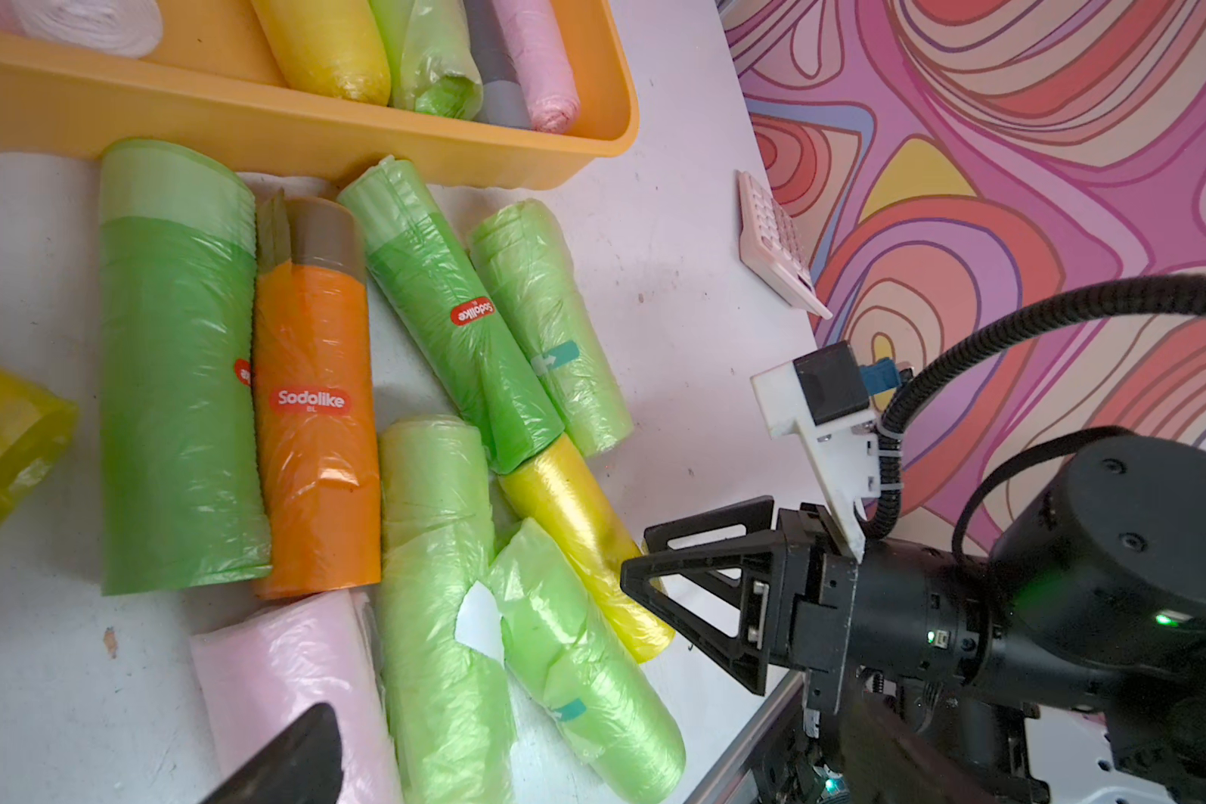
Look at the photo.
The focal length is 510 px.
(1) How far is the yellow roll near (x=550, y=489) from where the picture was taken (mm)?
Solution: 263
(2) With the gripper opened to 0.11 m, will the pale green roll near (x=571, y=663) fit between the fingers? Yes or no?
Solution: Yes.
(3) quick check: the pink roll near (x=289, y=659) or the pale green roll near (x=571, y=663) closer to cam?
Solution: pink roll
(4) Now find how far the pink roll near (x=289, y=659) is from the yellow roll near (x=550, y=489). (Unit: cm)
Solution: 13.3
